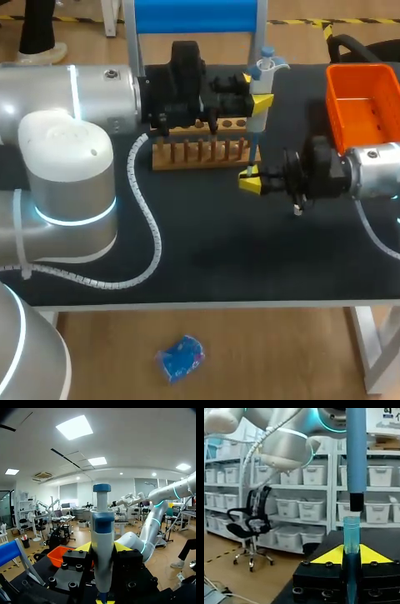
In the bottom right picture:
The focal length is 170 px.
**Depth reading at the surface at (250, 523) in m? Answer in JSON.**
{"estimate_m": 1.81}

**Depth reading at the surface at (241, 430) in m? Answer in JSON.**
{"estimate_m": 2.99}

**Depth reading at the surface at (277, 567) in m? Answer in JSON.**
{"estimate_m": 1.91}

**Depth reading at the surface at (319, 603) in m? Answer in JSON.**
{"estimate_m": 0.07}

